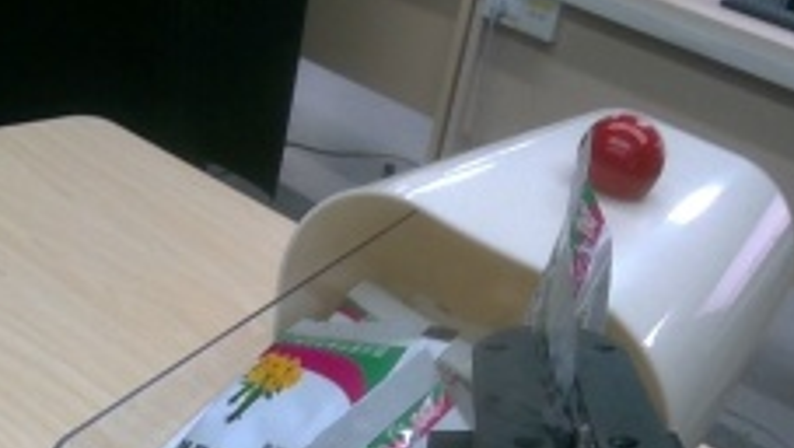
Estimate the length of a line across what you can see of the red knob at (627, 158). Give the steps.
Physical size ≈ 2.5 cm
Endpoints: (627, 113), (627, 201)
Size in the image = 201 − 113 = 88 px
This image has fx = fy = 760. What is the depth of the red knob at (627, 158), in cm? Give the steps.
Distance = focal length × physical size ÷ size in the image = 760 × 2.5 ÷ 88 = 21.6 cm
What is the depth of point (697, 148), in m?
0.281
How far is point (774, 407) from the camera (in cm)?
172.5
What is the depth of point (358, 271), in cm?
25.3
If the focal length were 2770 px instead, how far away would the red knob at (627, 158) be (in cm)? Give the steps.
Distance = focal length × physical size ÷ size in the image = 2770 × 2.5 ÷ 88 = 78.7 cm
